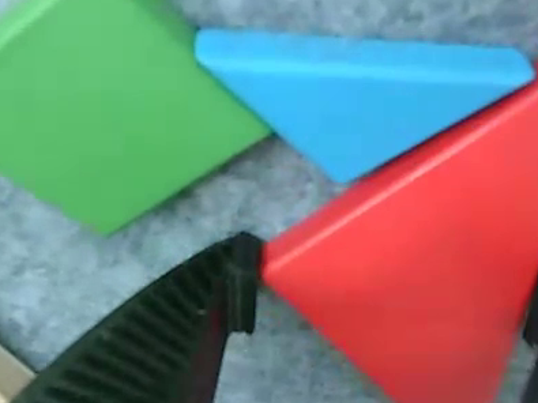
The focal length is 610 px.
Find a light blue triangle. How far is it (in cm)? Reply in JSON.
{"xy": [352, 102], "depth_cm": 8.8}
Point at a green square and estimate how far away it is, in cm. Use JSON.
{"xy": [82, 95], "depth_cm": 8.5}
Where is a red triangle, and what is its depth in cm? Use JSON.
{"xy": [413, 270], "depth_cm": 10.5}
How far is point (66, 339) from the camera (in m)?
0.123
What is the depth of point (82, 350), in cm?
8.7
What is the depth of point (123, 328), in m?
0.090
